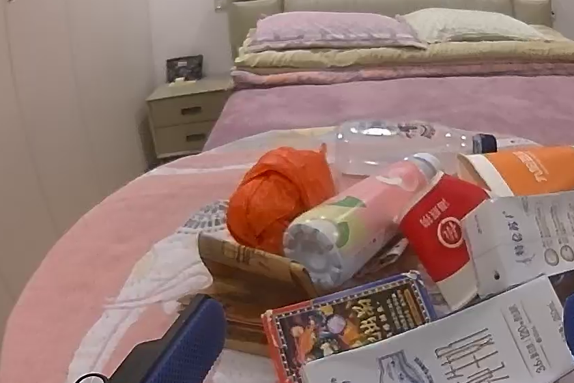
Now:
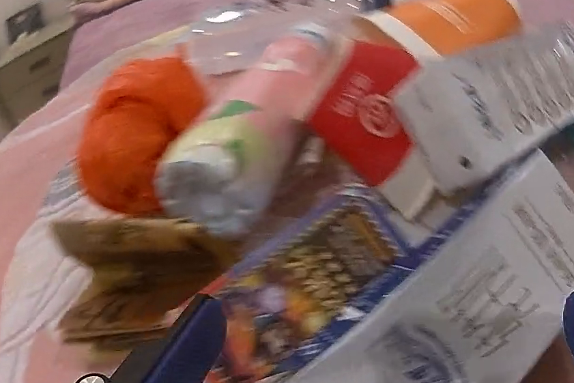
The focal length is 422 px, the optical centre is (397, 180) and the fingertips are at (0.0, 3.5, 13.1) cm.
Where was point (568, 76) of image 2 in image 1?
out of view
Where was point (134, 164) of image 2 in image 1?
[270, 219]
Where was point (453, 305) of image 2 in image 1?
[445, 356]
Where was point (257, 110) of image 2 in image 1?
[366, 207]
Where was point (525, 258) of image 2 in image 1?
[507, 342]
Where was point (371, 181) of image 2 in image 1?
[434, 277]
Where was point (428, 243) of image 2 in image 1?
[443, 314]
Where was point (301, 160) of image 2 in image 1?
[389, 251]
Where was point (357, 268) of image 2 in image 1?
[398, 323]
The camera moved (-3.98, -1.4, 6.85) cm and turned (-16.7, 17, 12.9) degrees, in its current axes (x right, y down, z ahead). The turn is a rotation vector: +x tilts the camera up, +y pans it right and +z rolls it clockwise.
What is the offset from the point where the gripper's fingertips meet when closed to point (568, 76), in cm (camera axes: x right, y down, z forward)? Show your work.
Match in image 1: out of view, so can't triangulate
Depth by eye ≈ 22.0 cm
Right of the camera ≈ 9.7 cm
Down from the camera ≈ -5.9 cm
From the fingertips = (right, down, depth) − fingertips = (9.7, -5.9, 22.0) − (0.0, 3.5, 13.1) = (9.7, -9.4, 8.9) cm
Between the fingers? no
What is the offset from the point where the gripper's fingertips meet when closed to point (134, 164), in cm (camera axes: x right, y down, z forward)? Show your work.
Match in image 1: (270, 219)
Lens distortion: too large to triangulate
Depth by eye ≈ 16.6 cm
Right of the camera ≈ -12.1 cm
Down from the camera ≈ -0.7 cm
From the fingertips = (right, down, depth) − fingertips = (-12.1, -0.7, 16.6) − (0.0, 3.5, 13.1) = (-12.1, -4.2, 3.5) cm
Between the fingers? no
